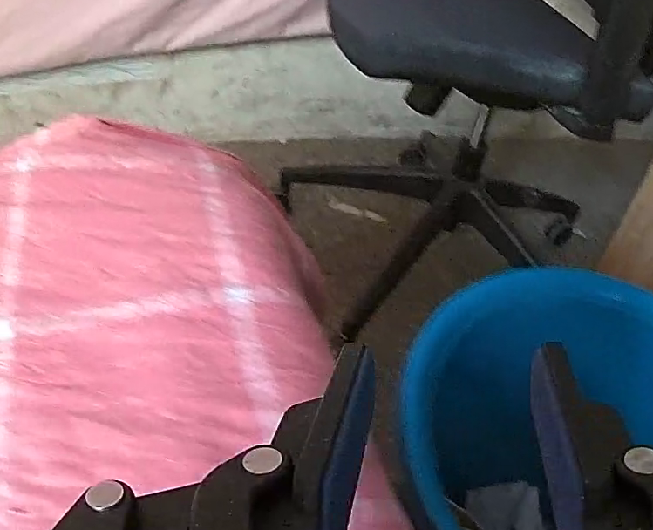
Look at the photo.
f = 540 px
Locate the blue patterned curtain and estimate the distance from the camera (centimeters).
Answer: I don't see a blue patterned curtain.
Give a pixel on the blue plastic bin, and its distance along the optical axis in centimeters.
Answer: (626, 309), 33.3 centimetres
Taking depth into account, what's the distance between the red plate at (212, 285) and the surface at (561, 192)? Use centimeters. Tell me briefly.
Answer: I can't tell, because I don't see any red plate.
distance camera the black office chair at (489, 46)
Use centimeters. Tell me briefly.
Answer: I'd estimate 53.7 centimetres.
